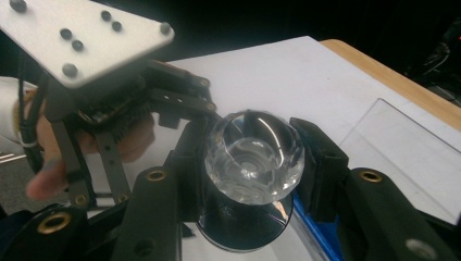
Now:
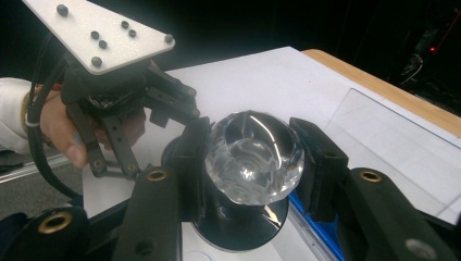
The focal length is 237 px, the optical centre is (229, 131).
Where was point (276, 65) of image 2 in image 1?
[293, 58]
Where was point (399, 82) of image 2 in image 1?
[421, 72]
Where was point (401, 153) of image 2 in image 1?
[426, 168]
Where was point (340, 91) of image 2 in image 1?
[361, 92]
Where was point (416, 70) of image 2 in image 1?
[441, 60]
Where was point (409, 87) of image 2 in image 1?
[431, 79]
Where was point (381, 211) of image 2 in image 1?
on the gripper
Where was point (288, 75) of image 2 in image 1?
[306, 70]
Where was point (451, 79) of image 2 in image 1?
out of view
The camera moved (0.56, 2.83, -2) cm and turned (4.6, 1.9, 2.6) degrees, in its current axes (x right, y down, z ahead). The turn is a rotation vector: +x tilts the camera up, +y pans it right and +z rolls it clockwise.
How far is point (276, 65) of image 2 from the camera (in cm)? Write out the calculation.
In image 1: (293, 58)
Lens distortion: small
Without the rotation = (293, 58) rotated by (-4.6, -1.9, -2.6) degrees = (281, 76)
Parallax in y = 76 - 65 = 11 px
Pixels from centre = 76 - 131 = -55 px
Depth = (focal length × move down - pixels from centre × move ahead) / parallax = (237 × 2.83 - (-55) × (-2)) / 11 = (670.71 - 110) / 11 = 560.71 / 11 = 51.0 cm
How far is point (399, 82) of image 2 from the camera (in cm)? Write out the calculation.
In image 1: (421, 72)
Lens distortion: small
Without the rotation = (421, 72) rotated by (-4.6, -1.9, -2.6) degrees = (403, 85)
Parallax in x = 403 - 399 = 4 px, too small to triangulate
Depth ≈ 162.7 cm
